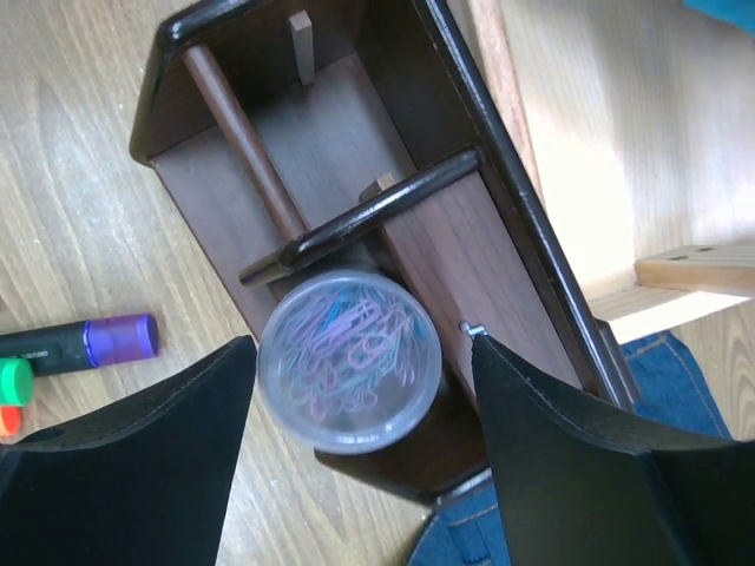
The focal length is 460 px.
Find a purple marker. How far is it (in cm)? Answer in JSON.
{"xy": [85, 344], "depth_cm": 24.7}
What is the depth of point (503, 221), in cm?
16.2
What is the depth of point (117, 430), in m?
0.078
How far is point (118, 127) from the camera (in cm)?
25.6
